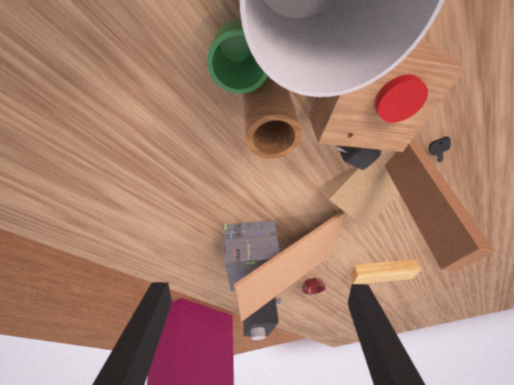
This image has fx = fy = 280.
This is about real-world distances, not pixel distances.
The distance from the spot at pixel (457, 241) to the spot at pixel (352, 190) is 133 millimetres.
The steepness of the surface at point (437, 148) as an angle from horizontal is 1 degree.
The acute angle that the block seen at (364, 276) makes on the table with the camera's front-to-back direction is 88 degrees.
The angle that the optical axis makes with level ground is 40 degrees.
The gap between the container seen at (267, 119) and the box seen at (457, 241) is 161 millimetres.
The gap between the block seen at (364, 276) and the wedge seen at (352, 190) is 189 millimetres.
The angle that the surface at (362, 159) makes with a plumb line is 90 degrees.
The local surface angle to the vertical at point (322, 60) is 4 degrees.
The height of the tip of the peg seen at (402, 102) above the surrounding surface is 9 millimetres.
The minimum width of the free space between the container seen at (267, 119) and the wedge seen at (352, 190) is 136 millimetres.
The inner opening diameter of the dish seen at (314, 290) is 44 millimetres.
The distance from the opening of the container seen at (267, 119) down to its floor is 66 millimetres.
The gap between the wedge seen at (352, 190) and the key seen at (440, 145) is 57 millimetres.
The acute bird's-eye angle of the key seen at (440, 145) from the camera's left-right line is 62 degrees.
